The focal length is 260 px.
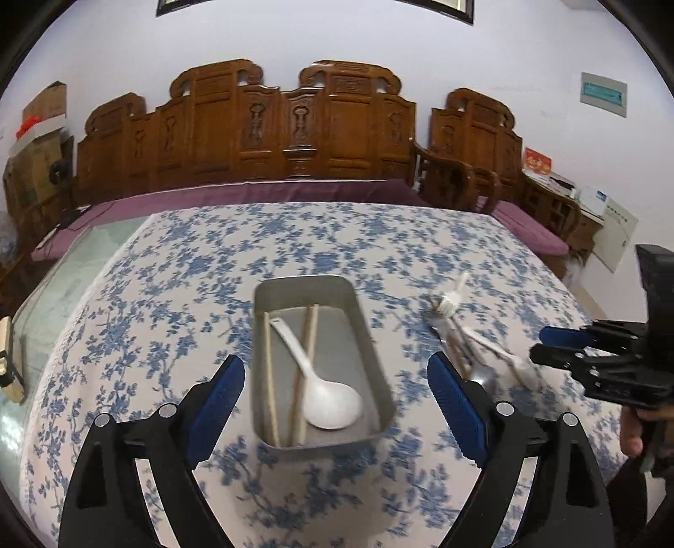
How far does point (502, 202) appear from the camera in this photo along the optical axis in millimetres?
1251

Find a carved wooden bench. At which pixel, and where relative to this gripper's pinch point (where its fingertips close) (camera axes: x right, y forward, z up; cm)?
(294, 139), offset (-20.4, 98.2, 75.4)

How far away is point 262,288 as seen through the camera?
1.030 ft

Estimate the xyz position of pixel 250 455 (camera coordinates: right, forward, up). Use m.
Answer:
(-0.082, 0.199, -0.161)

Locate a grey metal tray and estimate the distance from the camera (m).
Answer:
(303, 280), 0.331 m

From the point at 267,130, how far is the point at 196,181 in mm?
444

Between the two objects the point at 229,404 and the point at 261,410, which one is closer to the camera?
the point at 229,404

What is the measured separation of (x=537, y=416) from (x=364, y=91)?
1411 mm

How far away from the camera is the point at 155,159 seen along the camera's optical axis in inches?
40.22

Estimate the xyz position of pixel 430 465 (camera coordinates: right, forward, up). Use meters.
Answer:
(0.093, 0.199, -0.177)

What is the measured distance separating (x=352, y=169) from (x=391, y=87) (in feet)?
1.691

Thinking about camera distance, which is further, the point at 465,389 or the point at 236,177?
the point at 236,177

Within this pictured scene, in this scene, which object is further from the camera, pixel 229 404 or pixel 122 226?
pixel 122 226

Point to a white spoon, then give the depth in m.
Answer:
[329,404], 0.238 m

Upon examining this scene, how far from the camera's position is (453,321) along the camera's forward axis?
1.181 ft

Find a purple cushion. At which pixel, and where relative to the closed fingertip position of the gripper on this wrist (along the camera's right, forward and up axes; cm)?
(252, 194), offset (-34.4, 85.5, 41.6)

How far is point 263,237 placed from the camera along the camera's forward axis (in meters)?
0.502

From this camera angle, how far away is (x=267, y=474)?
187 millimetres

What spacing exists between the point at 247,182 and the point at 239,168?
0.111m

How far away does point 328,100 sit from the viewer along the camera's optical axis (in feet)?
3.422

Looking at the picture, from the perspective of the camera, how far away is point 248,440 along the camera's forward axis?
0.211 m
